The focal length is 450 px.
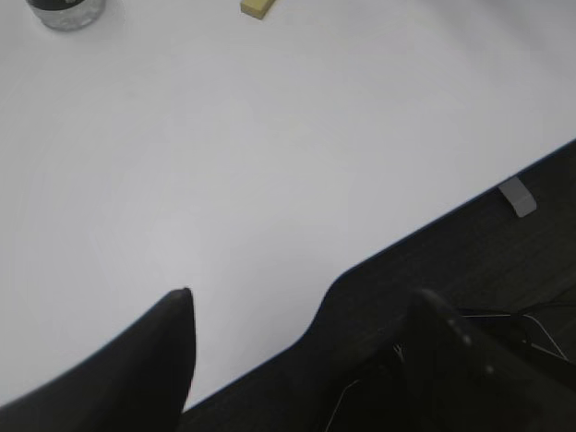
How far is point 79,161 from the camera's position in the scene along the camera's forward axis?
349 millimetres

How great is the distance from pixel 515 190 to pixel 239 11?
0.889 meters

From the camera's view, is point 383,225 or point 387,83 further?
point 387,83

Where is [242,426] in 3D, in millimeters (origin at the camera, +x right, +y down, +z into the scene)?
(-90, 414, 917)

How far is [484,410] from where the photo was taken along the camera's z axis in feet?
0.249

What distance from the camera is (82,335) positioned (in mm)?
304

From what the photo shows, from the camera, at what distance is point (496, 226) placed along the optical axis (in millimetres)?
1071

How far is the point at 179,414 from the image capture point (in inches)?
4.33

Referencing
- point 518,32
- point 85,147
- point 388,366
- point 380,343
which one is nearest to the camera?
point 85,147

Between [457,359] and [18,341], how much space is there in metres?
0.304

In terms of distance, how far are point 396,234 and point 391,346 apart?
0.676 metres

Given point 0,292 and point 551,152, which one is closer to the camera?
point 0,292

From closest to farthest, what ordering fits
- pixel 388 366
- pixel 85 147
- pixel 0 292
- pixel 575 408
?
pixel 575 408, pixel 0 292, pixel 85 147, pixel 388 366

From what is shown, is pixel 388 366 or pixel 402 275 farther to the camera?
pixel 402 275

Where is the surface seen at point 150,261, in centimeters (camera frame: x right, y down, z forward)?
(-9.7, 3.2, 32.3)

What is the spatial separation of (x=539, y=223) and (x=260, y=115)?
94.0cm

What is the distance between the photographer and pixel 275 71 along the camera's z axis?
15.05 inches

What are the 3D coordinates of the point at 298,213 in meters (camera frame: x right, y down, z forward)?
(0.008, -0.002, 0.338)

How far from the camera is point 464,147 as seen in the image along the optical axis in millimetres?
360

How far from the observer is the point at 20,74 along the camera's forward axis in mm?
375

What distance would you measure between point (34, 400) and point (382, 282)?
992 mm

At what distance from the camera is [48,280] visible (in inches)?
12.46

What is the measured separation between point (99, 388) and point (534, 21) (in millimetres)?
463
